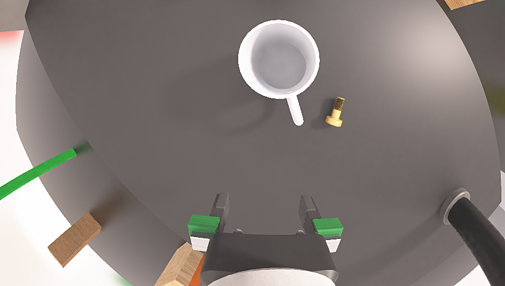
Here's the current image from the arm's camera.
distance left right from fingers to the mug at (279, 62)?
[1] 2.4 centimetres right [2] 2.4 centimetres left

1

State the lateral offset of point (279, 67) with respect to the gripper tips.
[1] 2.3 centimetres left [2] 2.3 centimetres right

2

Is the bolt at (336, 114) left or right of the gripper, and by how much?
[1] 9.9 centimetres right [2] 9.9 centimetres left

1

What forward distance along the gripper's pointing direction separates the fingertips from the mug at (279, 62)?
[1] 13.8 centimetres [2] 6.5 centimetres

1

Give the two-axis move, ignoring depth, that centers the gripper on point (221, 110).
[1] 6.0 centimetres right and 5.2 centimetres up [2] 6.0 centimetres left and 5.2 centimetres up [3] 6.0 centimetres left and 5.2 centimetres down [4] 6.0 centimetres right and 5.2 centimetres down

2

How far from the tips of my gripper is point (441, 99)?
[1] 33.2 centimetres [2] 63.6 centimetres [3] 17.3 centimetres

1

